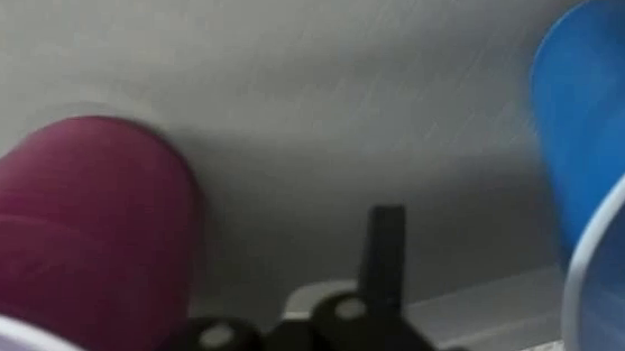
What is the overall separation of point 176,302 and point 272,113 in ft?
0.245

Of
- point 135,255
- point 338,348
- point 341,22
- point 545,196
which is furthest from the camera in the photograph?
point 545,196

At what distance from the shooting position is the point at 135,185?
22.4 cm

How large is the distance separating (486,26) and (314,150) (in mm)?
67

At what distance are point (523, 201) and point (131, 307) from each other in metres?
0.143

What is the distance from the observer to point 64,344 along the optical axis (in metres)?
0.148

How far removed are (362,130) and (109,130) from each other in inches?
2.96

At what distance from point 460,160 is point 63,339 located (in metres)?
0.150

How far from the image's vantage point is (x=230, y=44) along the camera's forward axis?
0.814 ft

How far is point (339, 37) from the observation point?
9.69 inches

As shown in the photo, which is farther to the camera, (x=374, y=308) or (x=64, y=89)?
(x=64, y=89)

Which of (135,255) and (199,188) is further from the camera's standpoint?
(199,188)

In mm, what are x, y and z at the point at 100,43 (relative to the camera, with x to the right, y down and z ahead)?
(-61, -39, 249)

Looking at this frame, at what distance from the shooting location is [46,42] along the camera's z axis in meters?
0.250

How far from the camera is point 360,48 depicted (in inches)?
9.74

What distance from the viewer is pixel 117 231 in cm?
19.7

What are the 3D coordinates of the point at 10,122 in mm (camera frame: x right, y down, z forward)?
(-90, -16, 262)

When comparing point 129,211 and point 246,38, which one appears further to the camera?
point 246,38

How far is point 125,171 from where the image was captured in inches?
9.00

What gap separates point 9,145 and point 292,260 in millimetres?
94

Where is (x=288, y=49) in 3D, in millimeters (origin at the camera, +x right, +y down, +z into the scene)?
(-7, -38, 249)

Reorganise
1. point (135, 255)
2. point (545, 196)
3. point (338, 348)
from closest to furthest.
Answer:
1. point (338, 348)
2. point (135, 255)
3. point (545, 196)

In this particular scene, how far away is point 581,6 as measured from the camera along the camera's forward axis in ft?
0.771
